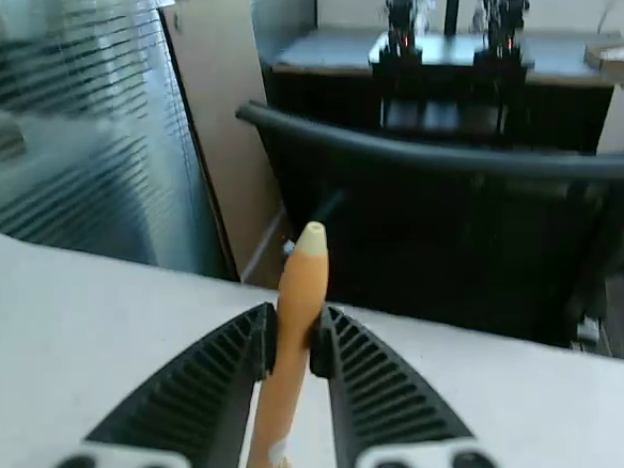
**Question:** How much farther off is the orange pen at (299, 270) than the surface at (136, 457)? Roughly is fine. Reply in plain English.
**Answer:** The depth gap between the surface at (136, 457) and the farther orange pen at (299, 270) is 0.05 meters.

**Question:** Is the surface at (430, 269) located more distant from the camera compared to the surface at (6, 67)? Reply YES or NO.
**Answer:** NO

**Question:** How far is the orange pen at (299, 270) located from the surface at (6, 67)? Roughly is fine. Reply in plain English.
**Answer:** From the orange pen at (299, 270) to the surface at (6, 67) it is 0.86 meters.

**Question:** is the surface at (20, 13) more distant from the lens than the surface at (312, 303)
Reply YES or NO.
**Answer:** YES

